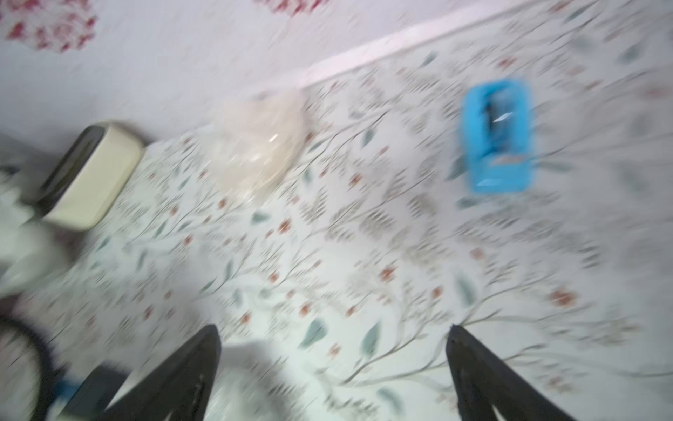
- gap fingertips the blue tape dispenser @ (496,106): 25 centimeters
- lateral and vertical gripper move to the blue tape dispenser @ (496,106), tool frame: right 15 centimeters and up 7 centimeters
